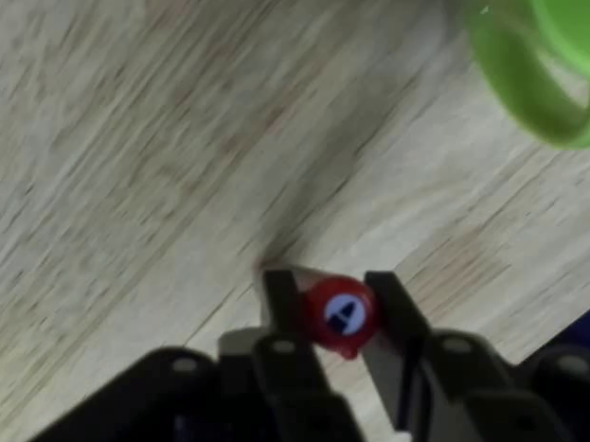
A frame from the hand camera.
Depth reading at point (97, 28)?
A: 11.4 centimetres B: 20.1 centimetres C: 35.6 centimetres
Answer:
B
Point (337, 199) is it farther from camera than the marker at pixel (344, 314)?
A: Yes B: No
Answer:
A
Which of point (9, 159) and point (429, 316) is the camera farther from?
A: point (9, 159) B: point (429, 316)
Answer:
B
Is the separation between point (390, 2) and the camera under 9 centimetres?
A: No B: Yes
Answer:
A
